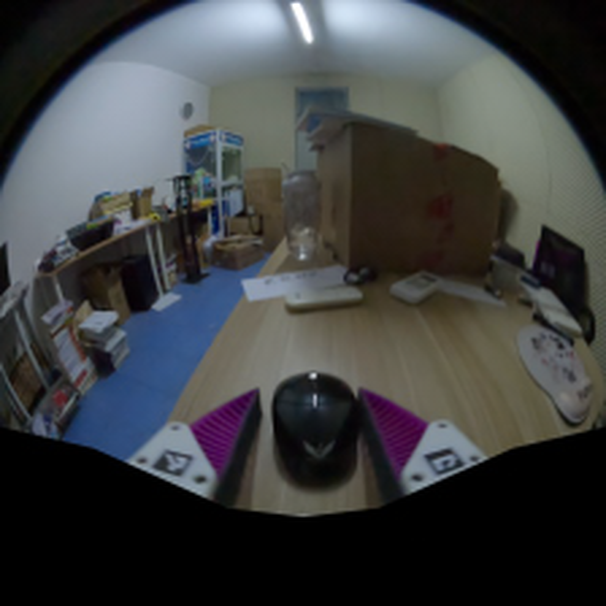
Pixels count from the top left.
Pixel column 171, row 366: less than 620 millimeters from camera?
No
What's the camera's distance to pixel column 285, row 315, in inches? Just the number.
13.7
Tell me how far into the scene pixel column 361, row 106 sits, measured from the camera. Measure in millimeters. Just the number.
2689
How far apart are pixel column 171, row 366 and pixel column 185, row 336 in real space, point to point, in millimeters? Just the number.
308
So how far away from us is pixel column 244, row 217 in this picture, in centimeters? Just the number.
290.8
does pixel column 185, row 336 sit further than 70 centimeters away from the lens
Yes
